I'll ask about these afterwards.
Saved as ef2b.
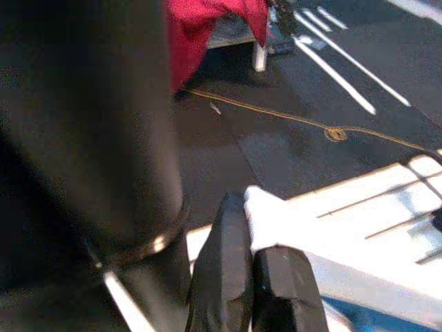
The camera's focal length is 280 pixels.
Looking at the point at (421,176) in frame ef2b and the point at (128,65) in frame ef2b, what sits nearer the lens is the point at (128,65) in frame ef2b.
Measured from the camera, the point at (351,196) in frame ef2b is 1019 millimetres away.
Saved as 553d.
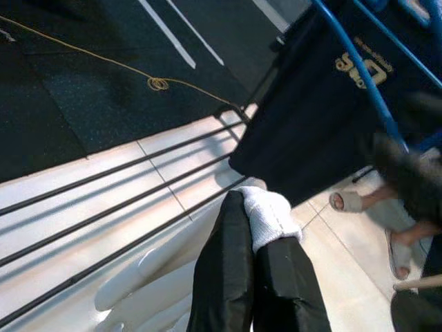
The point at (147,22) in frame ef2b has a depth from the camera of 88 millimetres.
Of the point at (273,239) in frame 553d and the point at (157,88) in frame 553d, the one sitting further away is the point at (157,88) in frame 553d.
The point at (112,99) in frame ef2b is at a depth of 88 millimetres.
